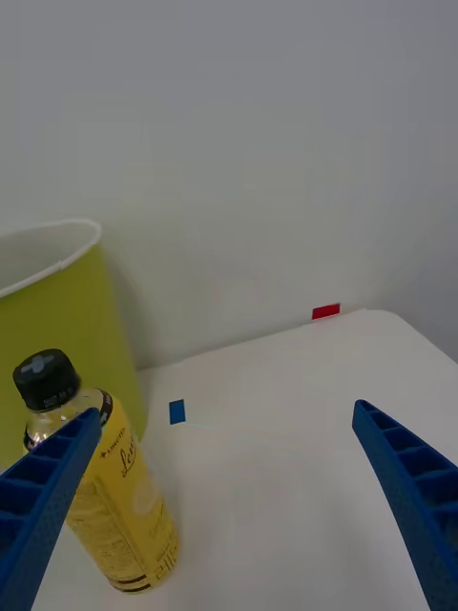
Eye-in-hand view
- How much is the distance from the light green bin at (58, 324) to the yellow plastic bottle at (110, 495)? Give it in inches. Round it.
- 6 inches
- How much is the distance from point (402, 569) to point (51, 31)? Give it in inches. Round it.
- 21 inches
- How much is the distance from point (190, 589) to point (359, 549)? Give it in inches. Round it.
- 5 inches
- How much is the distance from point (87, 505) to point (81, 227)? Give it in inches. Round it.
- 11 inches
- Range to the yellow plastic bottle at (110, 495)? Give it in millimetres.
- 230 millimetres
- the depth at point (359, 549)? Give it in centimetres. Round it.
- 29 centimetres
